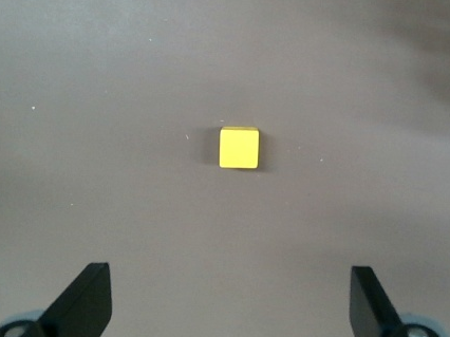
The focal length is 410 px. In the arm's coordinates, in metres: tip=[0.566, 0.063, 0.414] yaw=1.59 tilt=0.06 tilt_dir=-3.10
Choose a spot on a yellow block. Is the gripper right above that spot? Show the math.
Yellow block: at (239, 142)
Where the gripper would land: (251, 157)
Error right in the picture: about -0.015 m
Error up in the picture: about 0.020 m
Picture right, in the arm's axes = (cos(yaw), sin(yaw)) = (cos(1.59), sin(1.59)) = (-0.019, 1.000)
Picture up, in the arm's axes = (-sin(yaw), cos(yaw)) = (-1.000, -0.019)
Move = error right * picture right + error up * picture up = -0.015 * (-0.019, 1.000) + 0.020 * (-1.000, -0.019) = (-0.020, -0.015) m
Goal = tip + move = (0.566, 0.063) + (-0.020, -0.015) = (0.546, 0.048) m
Length of the move = sqrt((-0.020)^2 + (-0.015)^2) = 0.025 m
Lined up (within 0.02 m)? 0.025 >= 0.02, so no
